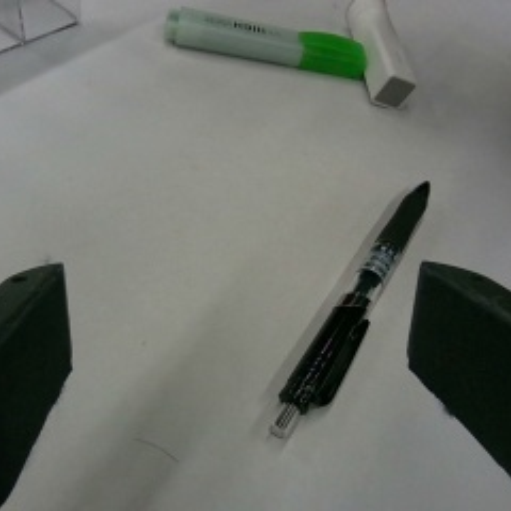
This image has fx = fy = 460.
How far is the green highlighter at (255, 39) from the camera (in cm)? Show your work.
Real span ≈ 12.0 cm
Edge pixels: (166, 23), (365, 60)
Span in the image = √((365 − 166)² + (60 − 23)²) = 202 px
Distance from the camera = focal length × real span ÷ span in the image = 460 × 12.0 ÷ 202 = 27.3 cm
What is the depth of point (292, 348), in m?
0.17
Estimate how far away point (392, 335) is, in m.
0.18
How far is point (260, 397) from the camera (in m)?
0.16
